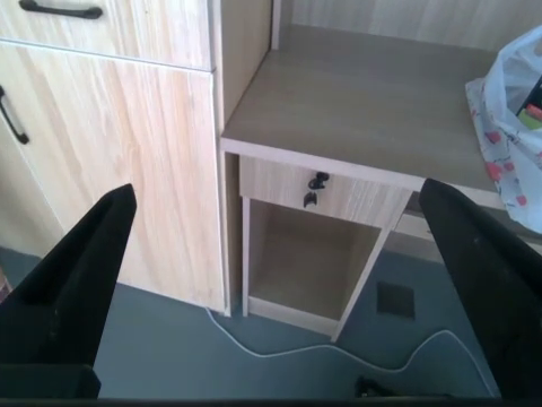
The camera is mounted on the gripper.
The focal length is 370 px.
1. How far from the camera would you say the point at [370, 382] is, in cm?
93.4
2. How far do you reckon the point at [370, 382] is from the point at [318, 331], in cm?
17.4
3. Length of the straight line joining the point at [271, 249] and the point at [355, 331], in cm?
32.1
